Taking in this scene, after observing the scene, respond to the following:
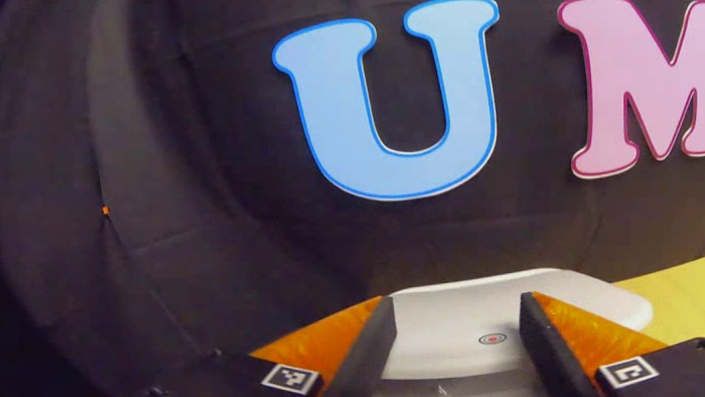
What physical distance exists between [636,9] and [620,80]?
131 millimetres

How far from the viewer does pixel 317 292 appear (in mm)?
690

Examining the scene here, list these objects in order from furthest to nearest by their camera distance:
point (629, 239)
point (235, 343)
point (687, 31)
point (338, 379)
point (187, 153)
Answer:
point (235, 343) → point (187, 153) → point (629, 239) → point (687, 31) → point (338, 379)

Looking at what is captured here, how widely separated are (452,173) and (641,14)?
0.406 meters

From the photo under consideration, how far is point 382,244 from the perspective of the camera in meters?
0.571

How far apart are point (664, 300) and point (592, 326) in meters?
0.626

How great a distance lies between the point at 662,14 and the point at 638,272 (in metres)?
0.589

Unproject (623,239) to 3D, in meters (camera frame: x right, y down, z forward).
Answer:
(0.485, 0.113, 0.439)

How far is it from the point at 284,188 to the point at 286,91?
19.3cm

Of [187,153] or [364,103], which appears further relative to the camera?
[187,153]

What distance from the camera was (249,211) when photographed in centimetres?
63.3

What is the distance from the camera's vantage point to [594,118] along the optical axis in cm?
34.7

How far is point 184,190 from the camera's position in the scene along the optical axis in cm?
62.0

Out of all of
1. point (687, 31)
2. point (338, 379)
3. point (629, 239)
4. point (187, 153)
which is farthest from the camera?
point (187, 153)

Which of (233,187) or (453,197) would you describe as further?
(233,187)

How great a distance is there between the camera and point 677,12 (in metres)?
0.206

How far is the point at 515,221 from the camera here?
1.560 feet

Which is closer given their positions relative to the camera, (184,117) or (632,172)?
(632,172)

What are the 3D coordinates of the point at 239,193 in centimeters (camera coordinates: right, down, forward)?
(-22.7, -0.2, 61.8)

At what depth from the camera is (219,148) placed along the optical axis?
22.64 inches

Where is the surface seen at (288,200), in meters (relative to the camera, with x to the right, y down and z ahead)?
(-0.118, 0.006, 0.584)

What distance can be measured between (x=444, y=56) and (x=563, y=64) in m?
0.170

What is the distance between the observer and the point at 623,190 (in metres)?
0.390
